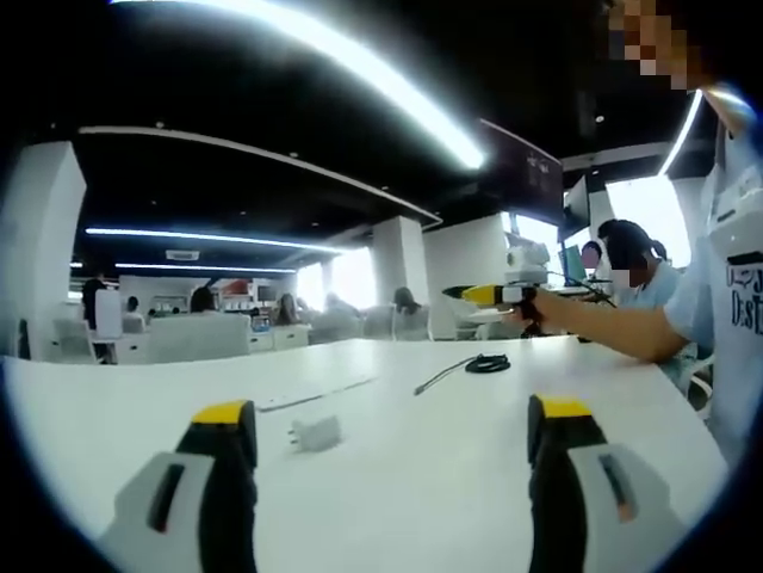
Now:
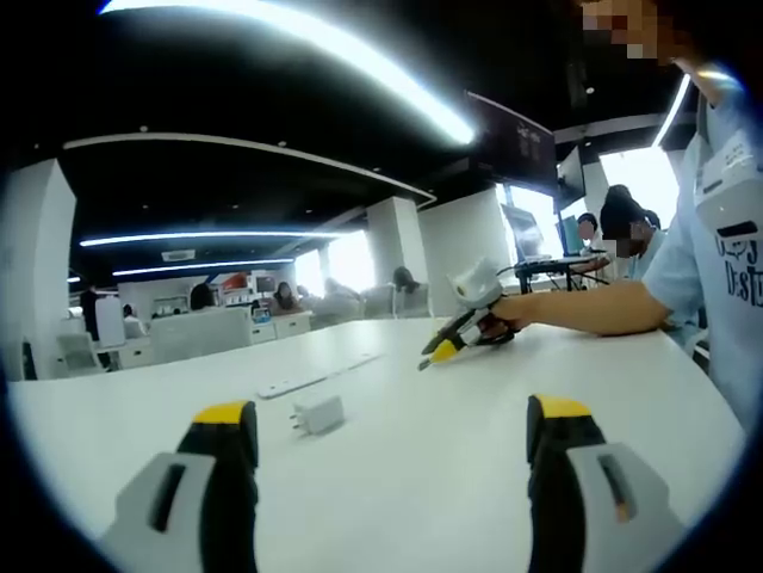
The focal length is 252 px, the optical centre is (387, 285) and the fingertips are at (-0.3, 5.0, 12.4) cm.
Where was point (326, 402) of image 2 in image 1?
[323, 420]
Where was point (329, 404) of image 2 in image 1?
[327, 422]
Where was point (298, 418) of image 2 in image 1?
[296, 433]
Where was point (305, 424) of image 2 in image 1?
[303, 440]
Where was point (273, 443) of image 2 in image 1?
[270, 456]
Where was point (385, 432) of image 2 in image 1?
[381, 453]
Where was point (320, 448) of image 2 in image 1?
[317, 464]
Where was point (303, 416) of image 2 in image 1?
[300, 431]
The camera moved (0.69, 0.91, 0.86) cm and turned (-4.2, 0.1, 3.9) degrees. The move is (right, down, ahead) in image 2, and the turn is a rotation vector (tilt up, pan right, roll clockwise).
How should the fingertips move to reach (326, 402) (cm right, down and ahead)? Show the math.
In image 1: (323, 420)
Lens distortion: too large to triangulate
Depth ≈ 24.9 cm
Right of the camera ≈ -6.8 cm
Down from the camera ≈ 12.9 cm
From the fingertips = (right, down, depth) − fingertips = (-6.8, 12.9, 24.9) − (-0.3, 5.0, 12.4) = (-6.5, 7.9, 12.5) cm
Between the fingers? no
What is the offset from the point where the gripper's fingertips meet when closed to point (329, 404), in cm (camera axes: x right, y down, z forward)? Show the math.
In image 1: (327, 422)
Lens distortion: too large to triangulate
Depth ≈ 25.2 cm
Right of the camera ≈ -6.5 cm
Down from the camera ≈ 13.2 cm
From the fingertips = (right, down, depth) − fingertips = (-6.5, 13.2, 25.2) − (-0.3, 5.0, 12.4) = (-6.2, 8.2, 12.8) cm
Between the fingers? no
